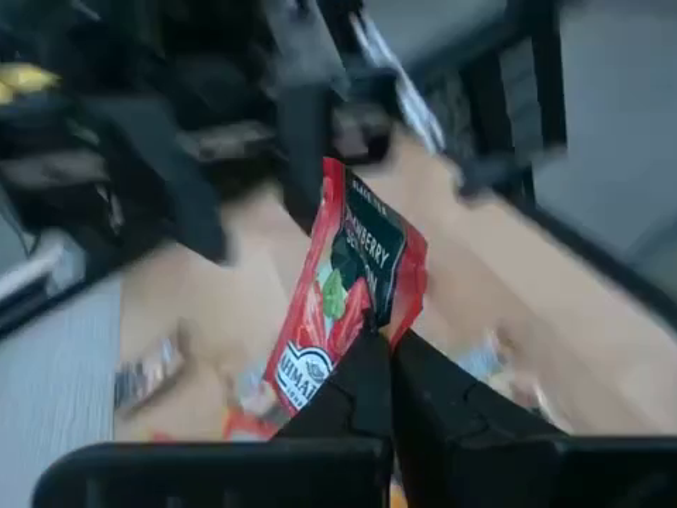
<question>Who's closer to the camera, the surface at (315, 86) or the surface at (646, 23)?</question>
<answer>surface at (315, 86)</answer>
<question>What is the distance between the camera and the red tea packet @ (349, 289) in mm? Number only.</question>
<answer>111</answer>
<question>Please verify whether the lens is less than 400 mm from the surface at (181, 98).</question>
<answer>yes</answer>
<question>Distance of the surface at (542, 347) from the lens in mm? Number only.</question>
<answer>260</answer>
